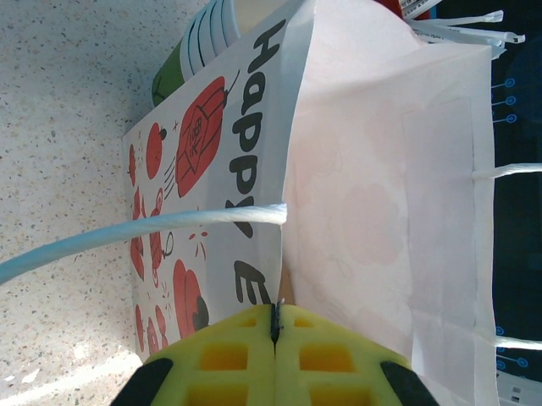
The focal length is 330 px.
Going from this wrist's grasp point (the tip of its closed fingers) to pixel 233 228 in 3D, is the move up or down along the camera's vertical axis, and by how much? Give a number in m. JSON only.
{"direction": "up", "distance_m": 0.025}

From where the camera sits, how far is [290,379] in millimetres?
56

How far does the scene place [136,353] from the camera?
0.309 meters

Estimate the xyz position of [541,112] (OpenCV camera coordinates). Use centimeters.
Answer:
(52.5, -17.5, 63.2)

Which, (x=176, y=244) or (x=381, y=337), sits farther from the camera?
(x=381, y=337)

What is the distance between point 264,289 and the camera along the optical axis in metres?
0.096

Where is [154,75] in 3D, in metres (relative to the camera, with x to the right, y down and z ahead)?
(-0.117, -0.128, 0.329)

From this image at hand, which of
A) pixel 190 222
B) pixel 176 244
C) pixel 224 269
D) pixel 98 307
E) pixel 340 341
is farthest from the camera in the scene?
pixel 98 307

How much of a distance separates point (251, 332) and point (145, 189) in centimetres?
18.2

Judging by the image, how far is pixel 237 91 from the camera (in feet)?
0.376

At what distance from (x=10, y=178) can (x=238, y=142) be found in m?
0.239

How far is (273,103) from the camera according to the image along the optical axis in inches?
3.71

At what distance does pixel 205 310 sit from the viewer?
136 mm

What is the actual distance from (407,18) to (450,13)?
39.1 cm

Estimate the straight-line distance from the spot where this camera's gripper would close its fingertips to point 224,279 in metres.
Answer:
0.032

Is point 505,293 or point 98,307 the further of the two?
point 505,293

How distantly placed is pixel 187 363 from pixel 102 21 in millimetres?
338

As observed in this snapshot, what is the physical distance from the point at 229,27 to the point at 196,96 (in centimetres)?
6.8

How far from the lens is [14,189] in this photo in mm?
255

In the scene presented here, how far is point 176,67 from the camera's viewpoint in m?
0.253

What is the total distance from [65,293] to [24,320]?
0.033 m

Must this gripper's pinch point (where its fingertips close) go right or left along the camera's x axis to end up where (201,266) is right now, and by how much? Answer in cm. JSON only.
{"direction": "left", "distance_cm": 3.0}

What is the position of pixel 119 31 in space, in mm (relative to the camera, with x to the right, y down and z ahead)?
(-143, -162, 309)

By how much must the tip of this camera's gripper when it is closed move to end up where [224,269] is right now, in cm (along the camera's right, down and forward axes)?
(-1.8, -1.0, 2.6)

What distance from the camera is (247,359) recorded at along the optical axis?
0.212ft

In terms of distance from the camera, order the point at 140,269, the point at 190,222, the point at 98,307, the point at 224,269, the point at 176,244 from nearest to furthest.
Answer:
the point at 190,222, the point at 224,269, the point at 176,244, the point at 140,269, the point at 98,307
